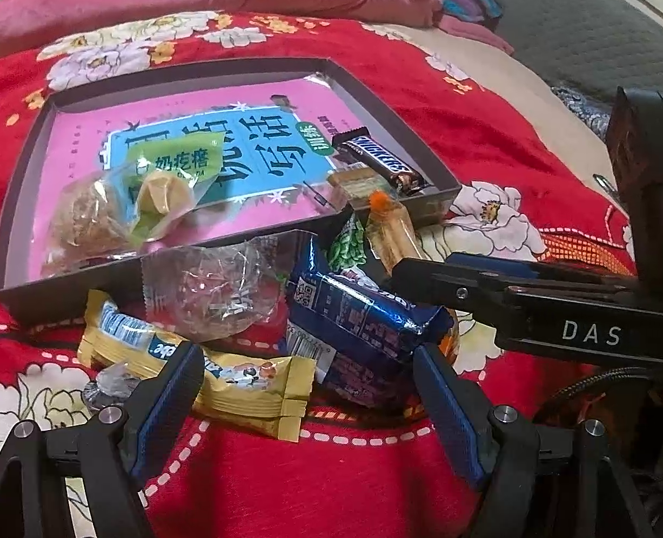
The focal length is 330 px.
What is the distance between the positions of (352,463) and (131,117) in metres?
0.31

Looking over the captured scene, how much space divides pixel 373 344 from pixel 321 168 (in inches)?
6.27

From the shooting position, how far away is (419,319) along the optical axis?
0.12 meters

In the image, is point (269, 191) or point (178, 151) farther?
point (269, 191)

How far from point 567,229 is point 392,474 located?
0.28 m

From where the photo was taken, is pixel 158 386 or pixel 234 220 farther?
pixel 234 220

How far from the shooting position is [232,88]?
29.0 cm

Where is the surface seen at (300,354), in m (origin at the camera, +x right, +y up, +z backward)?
(-0.013, -0.037, -0.142)

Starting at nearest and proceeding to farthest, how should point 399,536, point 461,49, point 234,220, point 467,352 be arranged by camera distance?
point 399,536 → point 467,352 → point 234,220 → point 461,49

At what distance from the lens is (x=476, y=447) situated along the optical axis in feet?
0.22

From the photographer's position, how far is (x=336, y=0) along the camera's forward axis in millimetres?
601

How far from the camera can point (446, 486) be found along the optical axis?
133 millimetres

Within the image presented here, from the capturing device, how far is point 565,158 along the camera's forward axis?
0.44 metres

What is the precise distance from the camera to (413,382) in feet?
0.45

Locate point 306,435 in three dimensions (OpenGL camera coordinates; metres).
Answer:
(-0.010, -0.075, -0.136)

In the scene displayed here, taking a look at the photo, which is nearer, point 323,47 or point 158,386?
point 158,386

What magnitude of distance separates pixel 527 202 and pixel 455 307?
0.22 m

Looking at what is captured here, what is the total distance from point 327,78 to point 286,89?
53mm

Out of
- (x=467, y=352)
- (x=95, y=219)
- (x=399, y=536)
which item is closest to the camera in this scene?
(x=399, y=536)

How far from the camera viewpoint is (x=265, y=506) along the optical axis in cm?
11.5

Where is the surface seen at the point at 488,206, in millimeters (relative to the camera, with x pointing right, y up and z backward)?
(129, 50, -249)

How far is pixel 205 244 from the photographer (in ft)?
0.47

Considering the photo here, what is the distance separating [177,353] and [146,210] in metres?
0.10
